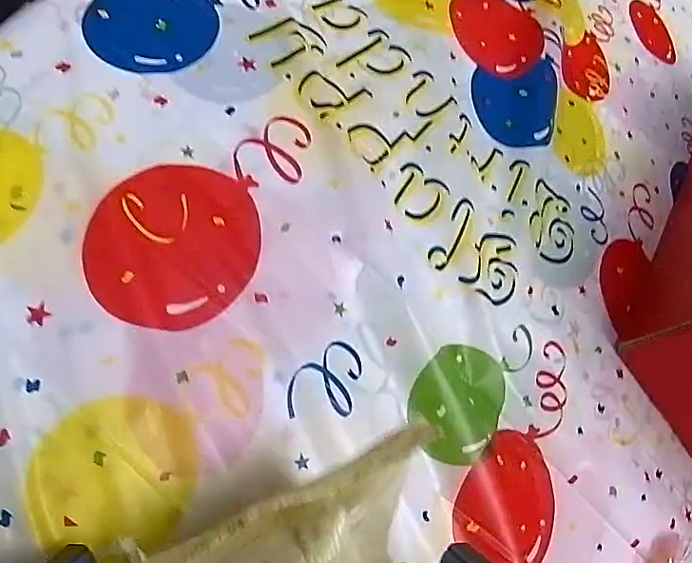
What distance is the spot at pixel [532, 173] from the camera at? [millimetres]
263 mm
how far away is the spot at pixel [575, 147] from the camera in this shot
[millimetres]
285 mm
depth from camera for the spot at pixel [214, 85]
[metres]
0.208 m
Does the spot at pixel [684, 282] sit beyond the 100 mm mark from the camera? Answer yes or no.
Yes
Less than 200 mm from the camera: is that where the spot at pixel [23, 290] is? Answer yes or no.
Yes
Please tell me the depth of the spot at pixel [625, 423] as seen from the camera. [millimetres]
249 mm
